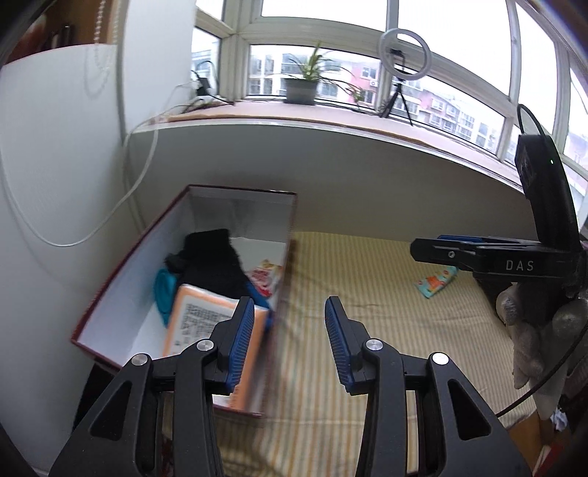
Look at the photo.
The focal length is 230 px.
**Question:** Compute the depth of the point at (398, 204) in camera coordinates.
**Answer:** roughly 37.0 centimetres

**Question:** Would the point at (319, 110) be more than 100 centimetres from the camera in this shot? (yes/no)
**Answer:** no

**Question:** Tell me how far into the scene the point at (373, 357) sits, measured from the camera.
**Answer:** roughly 6.8 centimetres

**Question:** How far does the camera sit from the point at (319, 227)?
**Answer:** roughly 41.7 centimetres

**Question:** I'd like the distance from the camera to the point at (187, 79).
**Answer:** roughly 45.6 centimetres

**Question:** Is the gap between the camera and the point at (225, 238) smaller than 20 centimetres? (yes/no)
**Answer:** no

